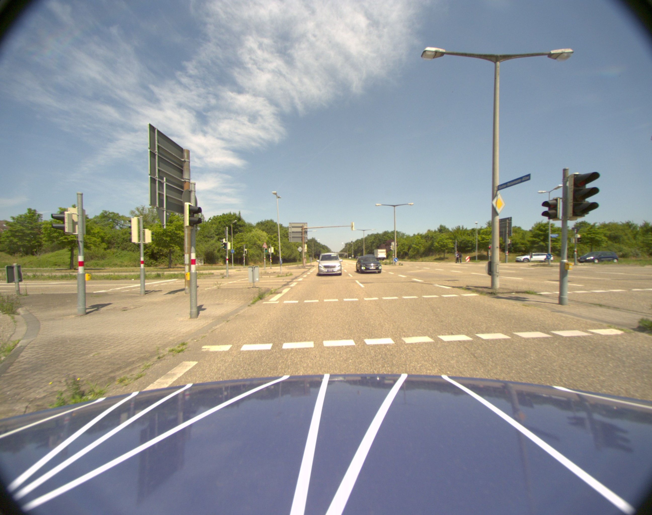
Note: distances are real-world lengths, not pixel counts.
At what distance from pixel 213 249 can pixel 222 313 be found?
3826cm

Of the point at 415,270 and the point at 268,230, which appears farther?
the point at 268,230

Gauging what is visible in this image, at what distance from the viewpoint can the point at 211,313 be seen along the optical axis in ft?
22.9

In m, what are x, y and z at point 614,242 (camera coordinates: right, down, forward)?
(64.46, -4.01, 51.30)

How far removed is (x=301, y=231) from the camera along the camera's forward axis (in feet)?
107

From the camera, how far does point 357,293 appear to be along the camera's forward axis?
1001 centimetres

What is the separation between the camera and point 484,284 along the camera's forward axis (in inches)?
458

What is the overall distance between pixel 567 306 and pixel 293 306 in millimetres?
7887

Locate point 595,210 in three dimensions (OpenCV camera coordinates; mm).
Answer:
(6599, -1223, 5636)

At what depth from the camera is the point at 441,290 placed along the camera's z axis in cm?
1011

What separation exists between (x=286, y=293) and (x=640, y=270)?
2549 cm

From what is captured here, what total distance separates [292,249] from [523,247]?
5334 centimetres

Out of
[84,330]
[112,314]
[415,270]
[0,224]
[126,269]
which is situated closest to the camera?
[84,330]

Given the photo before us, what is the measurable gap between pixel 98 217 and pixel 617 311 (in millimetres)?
66333

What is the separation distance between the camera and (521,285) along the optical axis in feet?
36.0

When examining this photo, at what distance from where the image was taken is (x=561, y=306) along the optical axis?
6.24m

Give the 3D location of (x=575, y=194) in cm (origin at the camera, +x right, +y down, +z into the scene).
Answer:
(635, -168, 585)

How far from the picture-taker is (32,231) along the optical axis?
4135 centimetres

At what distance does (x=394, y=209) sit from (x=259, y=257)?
1201 inches

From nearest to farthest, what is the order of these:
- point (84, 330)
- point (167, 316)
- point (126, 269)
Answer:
point (84, 330)
point (167, 316)
point (126, 269)

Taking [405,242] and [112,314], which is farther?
[405,242]

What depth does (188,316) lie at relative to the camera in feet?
22.0

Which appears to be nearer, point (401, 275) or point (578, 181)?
point (578, 181)
